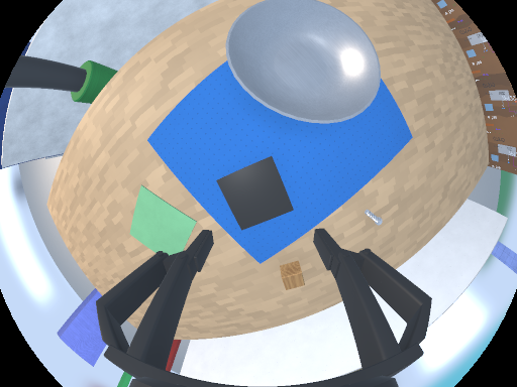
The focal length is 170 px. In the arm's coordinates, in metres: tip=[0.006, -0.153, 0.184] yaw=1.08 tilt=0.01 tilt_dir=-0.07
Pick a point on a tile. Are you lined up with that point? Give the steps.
Tile: pixel (255, 194)
Going straight down, the gripper lands at: (262, 196)
Offset right in the image ≈ -0.009 m
Offset up in the image ≈ 0.004 m
Image right, in the arm's axes = (cos(yaw), sin(yaw)) = (cos(1.08), sin(1.08)) = (0.471, 0.882)
Image up, in the arm's axes = (-sin(yaw), cos(yaw)) = (-0.882, 0.471)
Move = offset right × image right + offset up × image up = -0.009 × (0.471, 0.882) + 0.004 × (-0.882, 0.471) = (-0.008, -0.006) m
New position = tip + move = (0.006, -0.153) + (-0.008, -0.006) = (-0.002, -0.159) m
Distance to move = √((-0.008)² + (-0.006)²) = 0.010 m
Lined up (within 0.02 m)? 0.010 < 0.02, so yes
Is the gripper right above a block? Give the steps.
Block: pixel (292, 275)
Going straight down, the gripper lands at: (262, 196)
Offset right in the image ≈ 0.042 m
Offset up in the image ≈ -0.114 m
Image right, in the arm's axes = (cos(yaw), sin(yaw)) = (cos(1.08), sin(1.08)) = (0.471, 0.882)
Image up, in the arm's axes = (-sin(yaw), cos(yaw)) = (-0.882, 0.471)
Move = offset right × image right + offset up × image up = 0.042 × (0.471, 0.882) + (-0.114) × (-0.882, 0.471) = (0.120, -0.017) m
New position = tip + move = (0.006, -0.153) + (0.120, -0.017) = (0.126, -0.170) m
Distance to move = √(0.120² + (-0.017)²) = 0.121 m
Lined up (within 0.02 m)? 0.121 ≥ 0.02, so no
